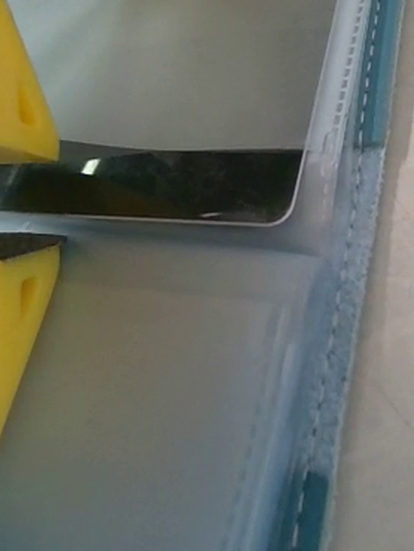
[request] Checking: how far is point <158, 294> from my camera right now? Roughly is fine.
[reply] 0.09 meters
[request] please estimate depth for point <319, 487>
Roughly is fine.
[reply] 0.07 meters
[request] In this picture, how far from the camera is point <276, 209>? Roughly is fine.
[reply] 0.08 meters
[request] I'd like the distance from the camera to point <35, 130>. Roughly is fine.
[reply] 0.08 meters
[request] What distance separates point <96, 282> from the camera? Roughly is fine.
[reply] 0.09 meters
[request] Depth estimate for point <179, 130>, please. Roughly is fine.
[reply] 0.10 meters
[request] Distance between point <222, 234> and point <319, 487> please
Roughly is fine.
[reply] 0.04 meters
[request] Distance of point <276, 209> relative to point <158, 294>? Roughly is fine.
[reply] 0.02 meters
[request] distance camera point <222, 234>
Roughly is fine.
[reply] 0.09 meters
